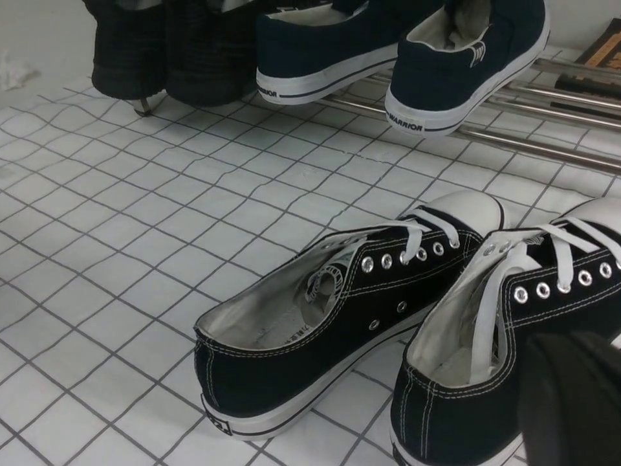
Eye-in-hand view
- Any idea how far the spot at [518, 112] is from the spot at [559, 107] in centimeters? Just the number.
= 4.4
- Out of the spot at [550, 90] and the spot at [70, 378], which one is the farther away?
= spot at [550, 90]
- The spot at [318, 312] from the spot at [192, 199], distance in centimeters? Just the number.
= 26.8
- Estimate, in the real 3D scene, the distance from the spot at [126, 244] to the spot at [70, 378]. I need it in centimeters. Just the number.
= 15.2
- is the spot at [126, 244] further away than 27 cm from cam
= yes
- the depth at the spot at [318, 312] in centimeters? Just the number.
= 37.5
